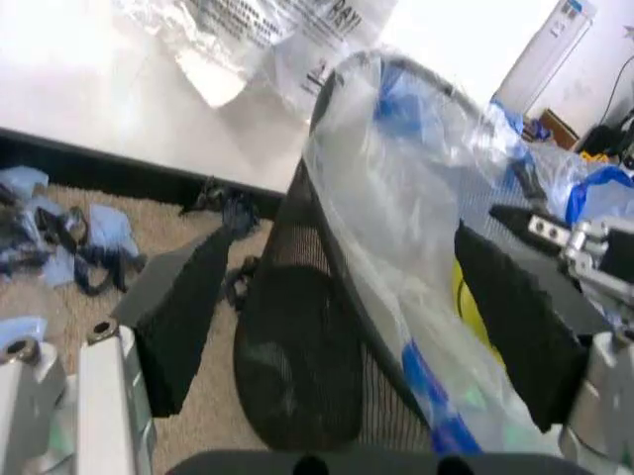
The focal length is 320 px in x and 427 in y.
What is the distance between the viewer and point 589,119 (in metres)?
3.03

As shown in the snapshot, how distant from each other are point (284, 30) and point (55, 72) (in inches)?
10.23

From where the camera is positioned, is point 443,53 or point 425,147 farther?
point 443,53

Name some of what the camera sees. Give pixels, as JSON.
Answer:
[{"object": "trash bin", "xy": [308, 376]}]

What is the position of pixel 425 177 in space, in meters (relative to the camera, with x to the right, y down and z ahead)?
(0.099, -0.041, 0.290)

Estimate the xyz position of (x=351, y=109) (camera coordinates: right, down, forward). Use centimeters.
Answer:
(2.5, -6.6, 22.1)

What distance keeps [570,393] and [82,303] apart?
1.423ft

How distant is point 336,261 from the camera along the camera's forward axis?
162 millimetres

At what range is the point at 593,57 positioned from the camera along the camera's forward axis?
2751 millimetres

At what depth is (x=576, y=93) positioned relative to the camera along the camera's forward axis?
2953mm

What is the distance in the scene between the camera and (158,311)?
81 millimetres

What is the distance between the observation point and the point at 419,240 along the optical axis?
0.962 feet

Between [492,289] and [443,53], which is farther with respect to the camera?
[443,53]

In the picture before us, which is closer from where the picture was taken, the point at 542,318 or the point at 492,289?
the point at 542,318

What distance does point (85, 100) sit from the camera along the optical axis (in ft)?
1.26

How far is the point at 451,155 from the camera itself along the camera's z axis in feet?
0.94

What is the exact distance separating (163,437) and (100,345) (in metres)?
0.32

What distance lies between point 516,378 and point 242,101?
0.45 metres
